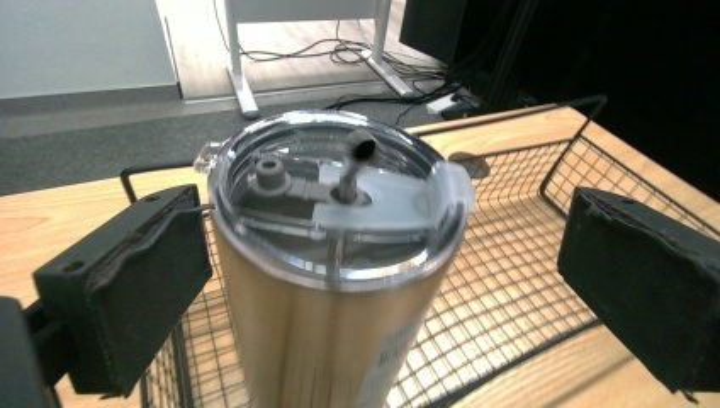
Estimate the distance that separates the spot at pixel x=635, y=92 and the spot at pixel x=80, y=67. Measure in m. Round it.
about 1.76 meters
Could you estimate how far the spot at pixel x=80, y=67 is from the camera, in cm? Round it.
about 133 centimeters
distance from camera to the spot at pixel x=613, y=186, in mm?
about 410 millimeters
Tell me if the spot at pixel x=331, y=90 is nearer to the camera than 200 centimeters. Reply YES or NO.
YES
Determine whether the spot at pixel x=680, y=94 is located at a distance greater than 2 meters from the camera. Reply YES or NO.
NO
